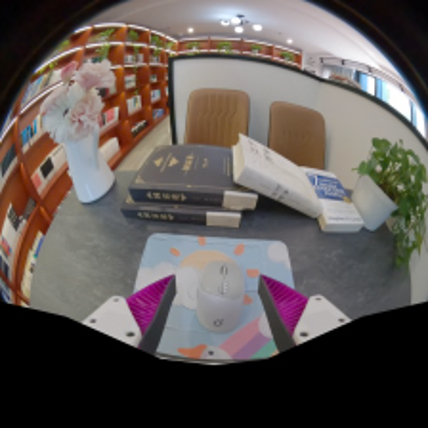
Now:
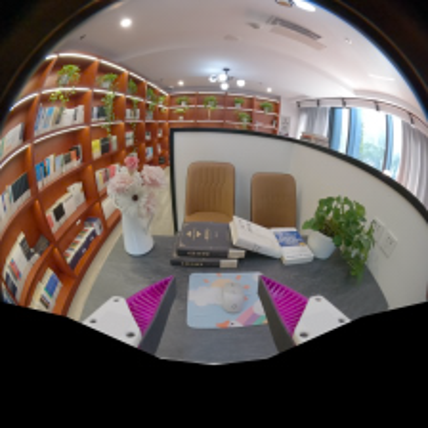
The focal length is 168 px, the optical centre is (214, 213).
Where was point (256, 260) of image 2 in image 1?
[277, 218]
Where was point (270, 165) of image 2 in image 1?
[293, 101]
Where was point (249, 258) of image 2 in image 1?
[263, 213]
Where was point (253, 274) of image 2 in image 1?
[268, 244]
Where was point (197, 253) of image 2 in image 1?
[164, 195]
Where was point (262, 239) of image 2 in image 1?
[290, 179]
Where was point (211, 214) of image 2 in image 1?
hidden
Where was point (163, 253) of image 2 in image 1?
[120, 197]
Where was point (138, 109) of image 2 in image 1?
[141, 54]
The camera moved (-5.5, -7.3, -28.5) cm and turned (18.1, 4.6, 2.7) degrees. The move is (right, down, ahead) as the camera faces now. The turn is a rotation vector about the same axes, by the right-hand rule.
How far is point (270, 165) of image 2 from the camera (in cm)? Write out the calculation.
In image 1: (293, 101)
Lens distortion: too large to triangulate
Depth by eye ≈ 147.0 cm
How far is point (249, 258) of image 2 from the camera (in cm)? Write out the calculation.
In image 1: (263, 213)
Lens distortion: small
Without the rotation = (263, 213) rotated by (-18.1, -4.6, -2.7) degrees = (252, 265)
Disparity in y = 265 - 258 = 7 px, too small to triangulate
Depth by eye ≈ 61.4 cm
